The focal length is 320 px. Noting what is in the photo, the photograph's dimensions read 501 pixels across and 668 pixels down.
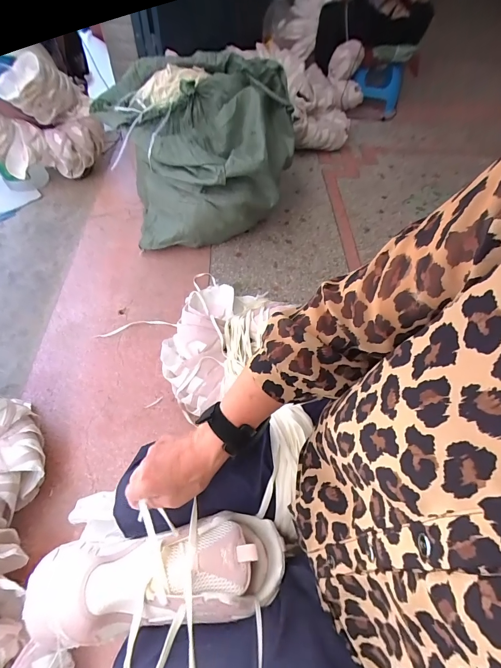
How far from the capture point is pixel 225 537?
36.2 centimetres

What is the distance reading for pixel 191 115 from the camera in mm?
1042

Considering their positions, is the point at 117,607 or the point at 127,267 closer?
the point at 117,607

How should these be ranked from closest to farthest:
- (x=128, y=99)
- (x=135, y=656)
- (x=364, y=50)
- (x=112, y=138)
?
(x=135, y=656)
(x=128, y=99)
(x=112, y=138)
(x=364, y=50)

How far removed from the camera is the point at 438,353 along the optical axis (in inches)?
7.70

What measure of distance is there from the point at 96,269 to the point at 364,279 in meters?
1.141

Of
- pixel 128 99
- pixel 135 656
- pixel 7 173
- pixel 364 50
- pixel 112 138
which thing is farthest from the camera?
pixel 364 50

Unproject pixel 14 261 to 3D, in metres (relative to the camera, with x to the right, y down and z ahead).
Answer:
(-0.902, -0.278, 1.213)

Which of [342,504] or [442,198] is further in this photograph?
[442,198]

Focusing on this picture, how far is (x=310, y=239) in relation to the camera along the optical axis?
53.42 inches

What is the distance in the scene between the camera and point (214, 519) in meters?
0.380

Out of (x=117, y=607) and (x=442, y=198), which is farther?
(x=442, y=198)

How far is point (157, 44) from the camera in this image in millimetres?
1417

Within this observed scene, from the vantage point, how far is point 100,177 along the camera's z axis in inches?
61.63

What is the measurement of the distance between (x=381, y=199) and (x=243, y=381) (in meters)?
1.508

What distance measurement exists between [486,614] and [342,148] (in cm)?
207.0

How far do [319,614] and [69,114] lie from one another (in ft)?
5.624

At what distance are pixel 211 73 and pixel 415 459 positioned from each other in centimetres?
131.1

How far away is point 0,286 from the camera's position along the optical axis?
3.745 feet

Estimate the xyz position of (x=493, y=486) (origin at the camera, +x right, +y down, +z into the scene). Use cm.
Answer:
(11.6, 7.3, 15.2)

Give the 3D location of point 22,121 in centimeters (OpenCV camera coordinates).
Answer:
(-87.4, -81.6, 121.7)

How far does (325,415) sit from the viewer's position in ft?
1.050

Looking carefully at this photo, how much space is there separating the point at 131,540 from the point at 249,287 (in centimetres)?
89.0
